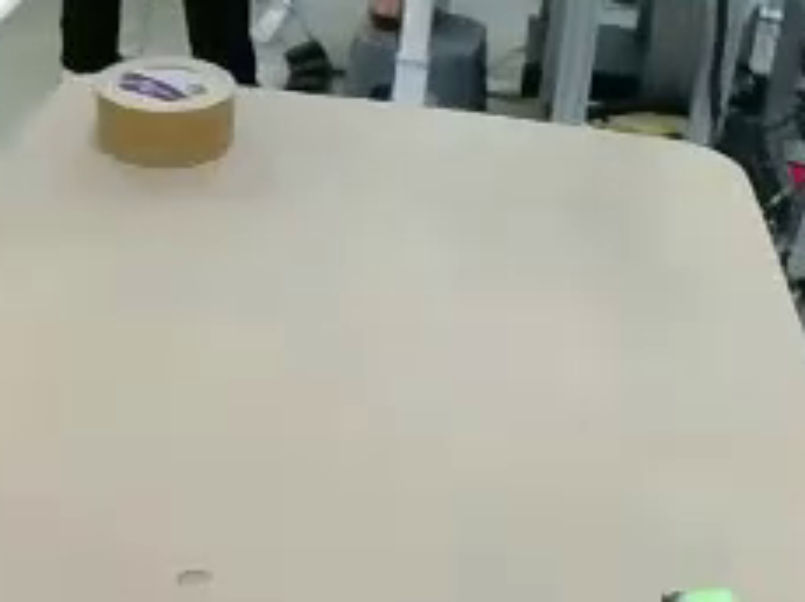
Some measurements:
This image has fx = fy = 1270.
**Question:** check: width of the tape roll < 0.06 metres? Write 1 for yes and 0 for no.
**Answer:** 0

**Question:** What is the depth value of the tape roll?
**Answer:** 0.958 metres

